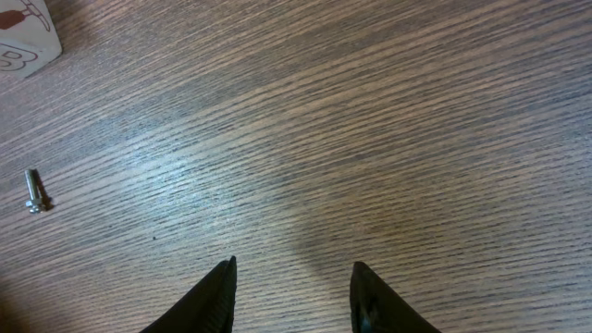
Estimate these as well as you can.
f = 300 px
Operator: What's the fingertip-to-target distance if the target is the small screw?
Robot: 14.2 cm
